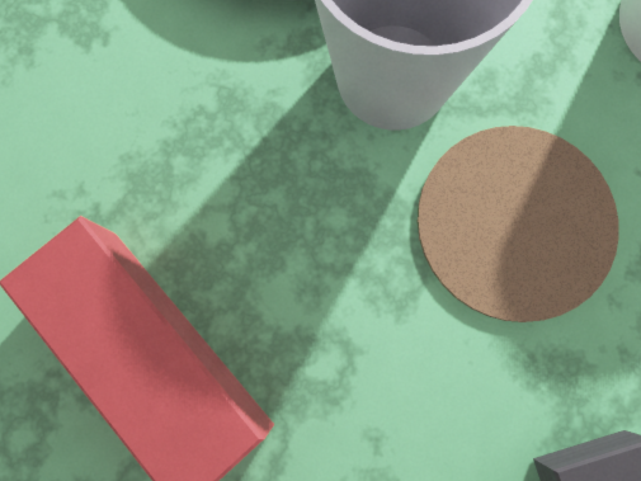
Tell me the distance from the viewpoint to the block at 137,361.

0.227 metres

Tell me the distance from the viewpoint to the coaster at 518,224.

0.273 metres

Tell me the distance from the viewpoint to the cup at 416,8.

0.277 metres

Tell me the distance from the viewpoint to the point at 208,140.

0.288 metres

